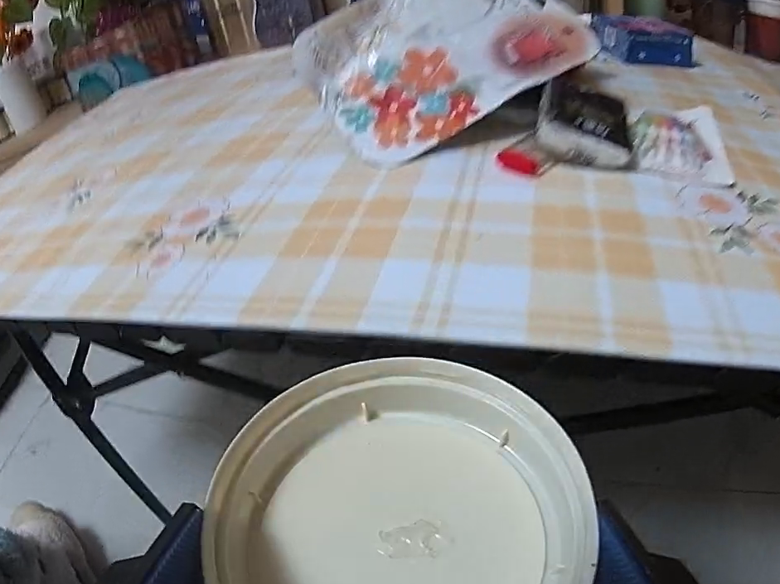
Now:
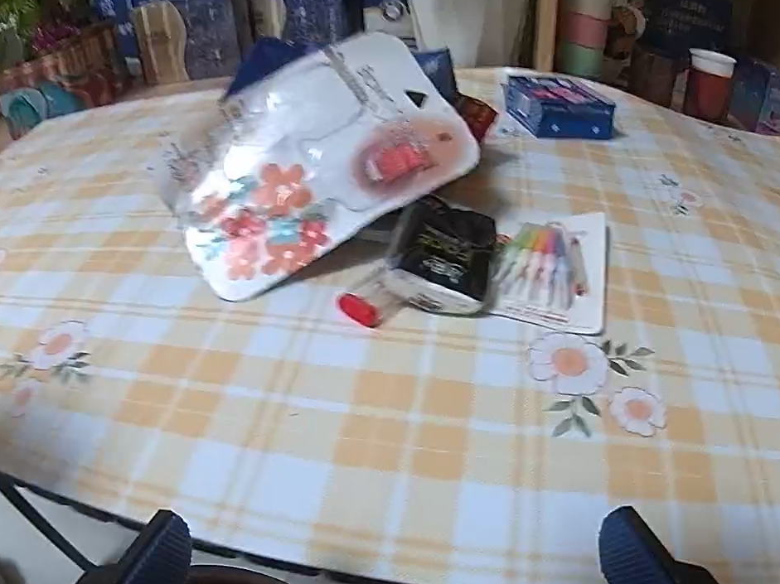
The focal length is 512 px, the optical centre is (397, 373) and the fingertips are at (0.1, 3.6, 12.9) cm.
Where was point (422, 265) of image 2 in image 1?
[574, 122]
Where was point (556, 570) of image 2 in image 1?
[762, 345]
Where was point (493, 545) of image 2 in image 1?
[701, 326]
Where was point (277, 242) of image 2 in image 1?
[427, 114]
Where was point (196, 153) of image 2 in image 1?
[336, 43]
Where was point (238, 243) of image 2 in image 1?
[387, 117]
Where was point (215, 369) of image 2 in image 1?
[386, 209]
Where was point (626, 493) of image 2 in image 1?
out of view
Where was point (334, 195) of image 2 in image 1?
[478, 73]
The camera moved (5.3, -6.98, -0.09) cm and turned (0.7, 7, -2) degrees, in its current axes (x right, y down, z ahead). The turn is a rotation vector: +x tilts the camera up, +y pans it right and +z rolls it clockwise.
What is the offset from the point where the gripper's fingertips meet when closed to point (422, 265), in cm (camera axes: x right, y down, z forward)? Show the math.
Match in image 1: (574, 122)
Lens distortion: too large to triangulate
Depth ~ 23.5 cm
Right of the camera = (x - centre x) * depth / focal length = (422 - 397) * 23.5 / 512 = 1.1 cm
Down from the camera = (y - centre y) * depth / focal length = (265 - 373) * 23.5 / 512 = -5.0 cm
Offset = (right, down, depth) - fingertips = (1.1, -5.0, 23.5) - (0.1, 3.6, 12.9) = (1.0, -8.6, 10.6) cm
Would closing now pinch that exact spot? no
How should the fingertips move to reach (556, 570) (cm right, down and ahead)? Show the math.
Match in image 1: (762, 345)
Lens distortion: too large to triangulate
Depth ~ 15.8 cm
Right of the camera ~ 5.4 cm
Down from the camera ~ 6.7 cm
Offset = (right, down, depth) - fingertips = (5.4, 6.7, 15.8) - (0.1, 3.6, 12.9) = (5.3, 3.1, 2.9) cm
Would closing now pinch that exact spot? no
